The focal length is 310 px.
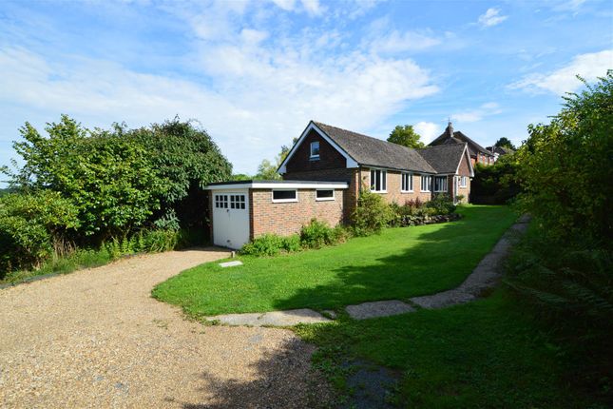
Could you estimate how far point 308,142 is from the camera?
20219mm

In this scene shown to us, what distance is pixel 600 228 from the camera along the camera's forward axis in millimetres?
5664

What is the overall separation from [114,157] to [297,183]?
7597mm

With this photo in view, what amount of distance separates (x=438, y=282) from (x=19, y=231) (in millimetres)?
12358

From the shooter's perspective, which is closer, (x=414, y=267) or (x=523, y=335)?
(x=523, y=335)

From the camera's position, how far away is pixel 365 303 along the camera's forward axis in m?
6.50

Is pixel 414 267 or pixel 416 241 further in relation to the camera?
pixel 416 241

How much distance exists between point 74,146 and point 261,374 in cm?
1307

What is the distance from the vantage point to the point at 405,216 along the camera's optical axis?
19.9 metres

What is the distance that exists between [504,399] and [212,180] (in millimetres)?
14254

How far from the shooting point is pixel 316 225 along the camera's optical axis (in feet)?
46.8

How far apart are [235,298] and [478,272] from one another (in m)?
6.56

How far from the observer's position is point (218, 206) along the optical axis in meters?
14.5

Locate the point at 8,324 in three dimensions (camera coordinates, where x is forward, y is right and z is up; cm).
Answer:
(628, -609, -245)

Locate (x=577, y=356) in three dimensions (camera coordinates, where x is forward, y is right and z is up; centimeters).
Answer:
(378, 333, -186)

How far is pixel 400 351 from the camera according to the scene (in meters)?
4.49

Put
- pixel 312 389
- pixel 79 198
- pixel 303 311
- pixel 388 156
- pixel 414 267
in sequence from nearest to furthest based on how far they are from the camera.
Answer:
pixel 312 389, pixel 303 311, pixel 414 267, pixel 79 198, pixel 388 156

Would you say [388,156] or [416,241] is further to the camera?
[388,156]

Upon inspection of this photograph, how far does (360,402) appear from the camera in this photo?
11.5 ft

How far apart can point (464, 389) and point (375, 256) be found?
24.1 feet

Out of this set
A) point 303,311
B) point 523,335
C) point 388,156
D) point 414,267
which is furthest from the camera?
point 388,156

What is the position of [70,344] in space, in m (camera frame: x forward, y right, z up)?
(5.21, -4.00, -2.38)

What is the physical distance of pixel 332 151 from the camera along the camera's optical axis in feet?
61.4
